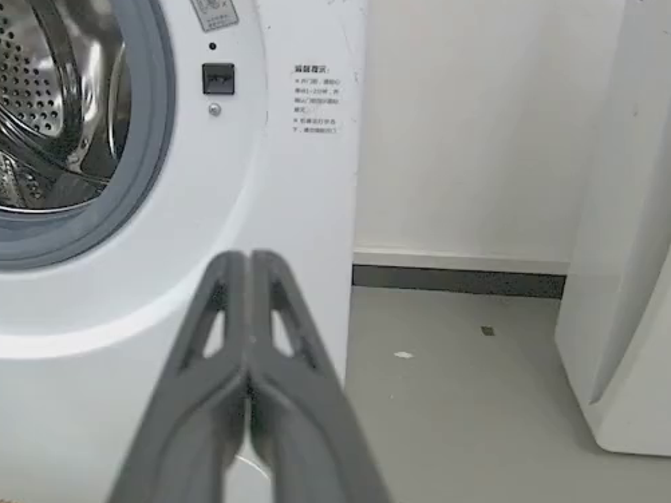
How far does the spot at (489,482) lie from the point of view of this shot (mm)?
777 mm.
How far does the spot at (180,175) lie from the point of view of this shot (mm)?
482 mm.
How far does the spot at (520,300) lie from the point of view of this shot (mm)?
1096 mm.
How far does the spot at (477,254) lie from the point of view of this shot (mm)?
1062 mm.
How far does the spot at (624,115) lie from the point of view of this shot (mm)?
738 mm.
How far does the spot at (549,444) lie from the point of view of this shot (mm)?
831 mm.
